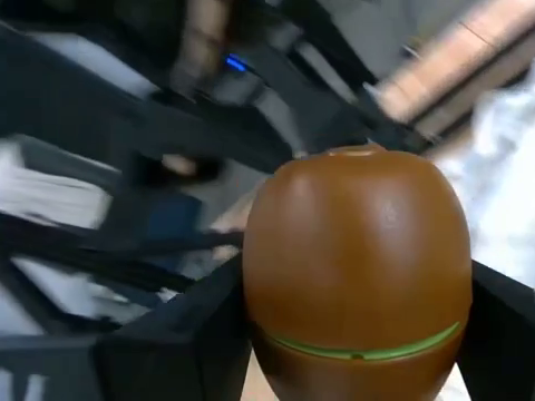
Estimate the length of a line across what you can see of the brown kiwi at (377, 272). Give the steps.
True span ~ 4.8 cm
Opposite edges: (243, 272), (472, 272)
Apparent span = 472 - 243 = 229 px
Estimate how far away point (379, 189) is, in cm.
6.5
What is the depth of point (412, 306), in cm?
6.5
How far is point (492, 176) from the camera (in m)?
0.41
